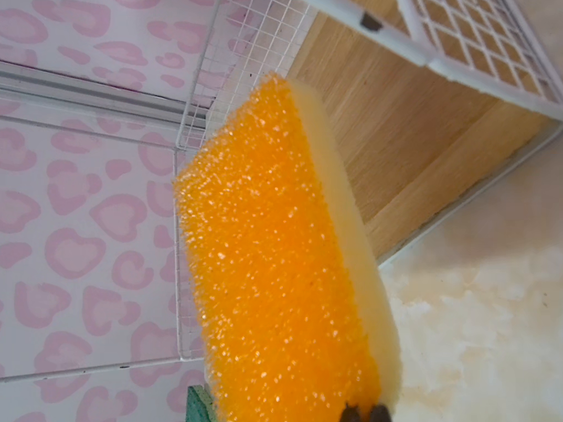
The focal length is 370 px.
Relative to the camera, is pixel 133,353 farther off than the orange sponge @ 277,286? yes
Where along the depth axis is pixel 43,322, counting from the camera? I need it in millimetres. 604
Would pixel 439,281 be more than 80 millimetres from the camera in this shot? yes
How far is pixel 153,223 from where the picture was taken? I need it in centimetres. 68.4
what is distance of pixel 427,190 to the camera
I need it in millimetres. 172
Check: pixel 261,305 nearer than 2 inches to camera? no
